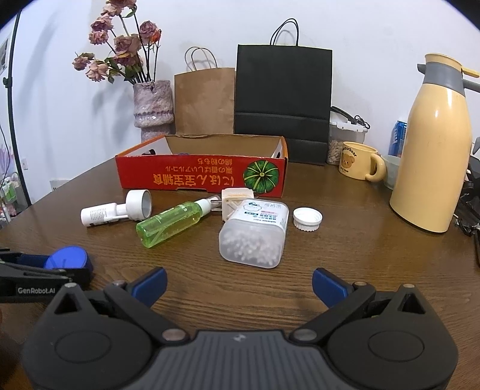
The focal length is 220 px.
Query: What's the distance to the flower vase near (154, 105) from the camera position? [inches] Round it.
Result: It's 23 in away.
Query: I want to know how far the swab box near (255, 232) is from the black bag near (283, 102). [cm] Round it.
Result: Around 45 cm, point to point.
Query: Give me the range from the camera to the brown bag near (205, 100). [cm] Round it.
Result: The camera is 60 cm from the brown bag near (205, 100).
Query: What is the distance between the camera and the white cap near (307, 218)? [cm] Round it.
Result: It's 29 cm away.
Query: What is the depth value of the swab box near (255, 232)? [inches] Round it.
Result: 9 in from the camera.
